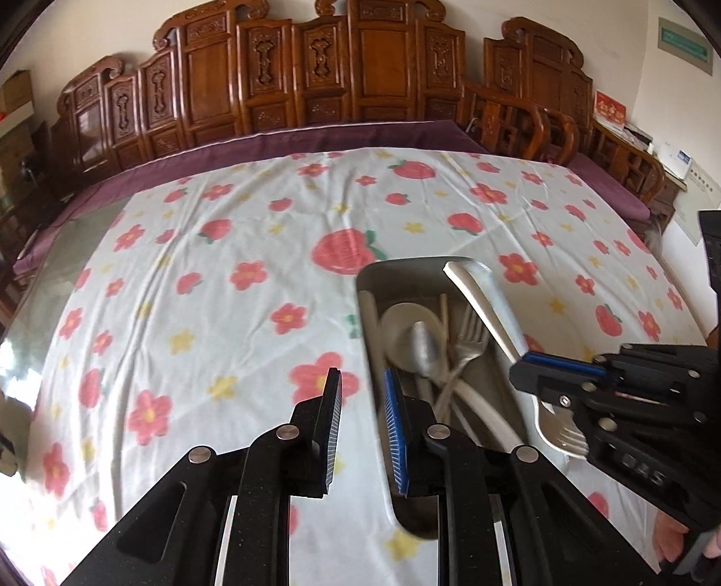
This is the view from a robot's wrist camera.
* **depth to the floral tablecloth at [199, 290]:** 294 mm
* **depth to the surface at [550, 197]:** 454 mm
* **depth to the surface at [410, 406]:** 93 mm
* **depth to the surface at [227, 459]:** 67 mm
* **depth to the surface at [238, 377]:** 229 mm
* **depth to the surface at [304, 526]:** 152 mm
